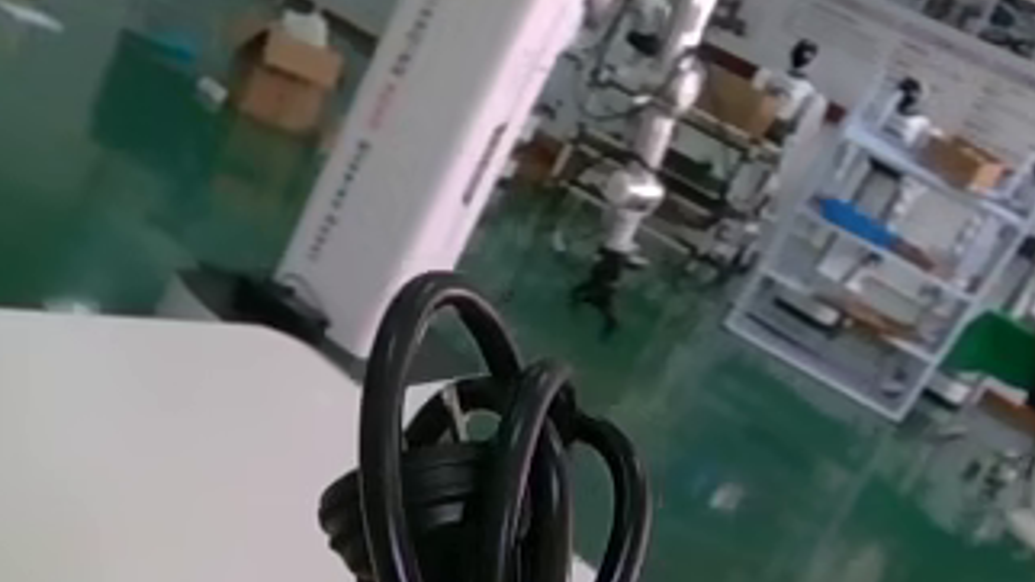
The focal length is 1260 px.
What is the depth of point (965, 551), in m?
4.701
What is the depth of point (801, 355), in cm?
617.9
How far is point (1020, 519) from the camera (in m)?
1.907
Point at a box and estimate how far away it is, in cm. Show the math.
Position in the image: (284, 81)
Edges: (236, 61), (328, 99)
Size in the image = sqrt((328 - 236)**2 + (99 - 61)**2) = 100 px
Real size ~ 47.4 cm
Distance from the camera = focal length * real size / size in the image = 1260 * 47.4 / 100 = 597.2 cm
